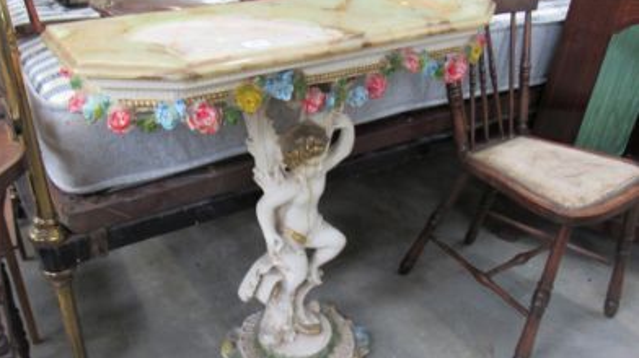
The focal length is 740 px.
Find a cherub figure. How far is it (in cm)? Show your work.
Location: (294, 220)
Opposite edges: (279, 345), (307, 119)
Span in the image = sqrt((307 - 279)^2 + (345 - 119)^2) = 228 px
True span ≈ 54.6 cm
Distance = focal length * true span / span in the image = 740 * 54.6 / 228 = 177.2 cm
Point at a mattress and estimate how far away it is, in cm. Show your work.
Location: (193, 150)
Opposite edges: (41, 145), (550, 57)
Span in the image = sqrt((550 - 41)^2 + (145 - 57)^2) = 517 px
True span ≈ 123.8 cm
Distance = focal length * true span / span in the image = 740 * 123.8 / 517 = 177.2 cm
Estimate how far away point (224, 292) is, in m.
2.394
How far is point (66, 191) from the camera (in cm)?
174.2
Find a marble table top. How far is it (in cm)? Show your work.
Location: (264, 33)
Opposite edges: (59, 56), (493, 7)
Span in the image = sqrt((493 - 59)^2 + (56 - 7)^2) = 437 px
True span ≈ 84.0 cm
Distance = focal length * true span / span in the image = 740 * 84.0 / 437 = 142.2 cm
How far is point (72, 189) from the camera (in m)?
1.731
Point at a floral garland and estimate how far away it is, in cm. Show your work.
Location: (274, 90)
Opposite edges: (72, 113), (476, 61)
Span in the image = sqrt((476 - 72)^2 + (113 - 61)^2) = 407 px
True span ≈ 76.3 cm
Distance = focal length * true span / span in the image = 740 * 76.3 / 407 = 138.7 cm
